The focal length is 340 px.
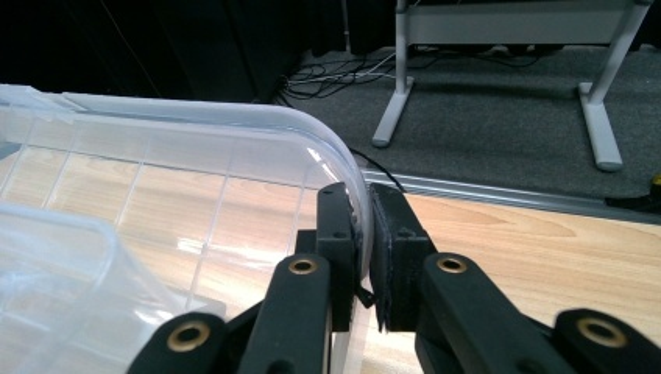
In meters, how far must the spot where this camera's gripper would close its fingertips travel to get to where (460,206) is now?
0.22

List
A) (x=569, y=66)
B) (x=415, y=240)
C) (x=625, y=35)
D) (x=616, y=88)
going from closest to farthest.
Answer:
1. (x=415, y=240)
2. (x=625, y=35)
3. (x=616, y=88)
4. (x=569, y=66)

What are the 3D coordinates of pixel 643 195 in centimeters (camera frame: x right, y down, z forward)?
(98.7, 2.7, 106.0)

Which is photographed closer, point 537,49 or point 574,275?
point 574,275

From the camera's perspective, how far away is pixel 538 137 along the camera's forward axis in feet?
4.24

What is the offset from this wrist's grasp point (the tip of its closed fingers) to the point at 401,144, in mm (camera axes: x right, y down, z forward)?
(283, -181, 1270)

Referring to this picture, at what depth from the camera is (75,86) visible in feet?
4.01

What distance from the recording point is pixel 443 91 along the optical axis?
5.207ft

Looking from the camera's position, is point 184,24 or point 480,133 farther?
point 480,133

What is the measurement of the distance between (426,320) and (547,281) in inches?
8.79

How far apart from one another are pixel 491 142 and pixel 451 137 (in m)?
0.15

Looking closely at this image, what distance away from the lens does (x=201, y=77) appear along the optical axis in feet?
4.62

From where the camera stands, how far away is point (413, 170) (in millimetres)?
1275

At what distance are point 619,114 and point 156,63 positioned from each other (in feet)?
5.91

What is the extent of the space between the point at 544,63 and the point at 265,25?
4.365 ft

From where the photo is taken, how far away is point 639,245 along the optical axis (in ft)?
0.84

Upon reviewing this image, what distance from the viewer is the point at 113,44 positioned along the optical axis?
1178 mm

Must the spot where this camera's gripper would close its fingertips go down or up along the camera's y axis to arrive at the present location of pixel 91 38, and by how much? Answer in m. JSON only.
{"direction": "up", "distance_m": 0.504}

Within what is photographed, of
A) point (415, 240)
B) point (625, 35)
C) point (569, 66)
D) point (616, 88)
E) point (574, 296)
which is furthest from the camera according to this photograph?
point (569, 66)

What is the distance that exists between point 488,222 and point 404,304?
9.45 inches

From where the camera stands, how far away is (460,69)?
1.69 metres

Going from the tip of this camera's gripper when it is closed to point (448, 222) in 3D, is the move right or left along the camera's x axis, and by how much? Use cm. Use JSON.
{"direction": "right", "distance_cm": 9.4}

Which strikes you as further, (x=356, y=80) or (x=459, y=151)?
(x=356, y=80)

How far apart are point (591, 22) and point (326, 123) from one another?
1.04m

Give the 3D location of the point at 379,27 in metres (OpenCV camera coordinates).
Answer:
(0.263, -0.845, 1.786)

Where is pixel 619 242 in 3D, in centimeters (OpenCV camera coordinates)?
(22.3, 4.3, 25.9)

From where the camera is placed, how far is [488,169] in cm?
123.0
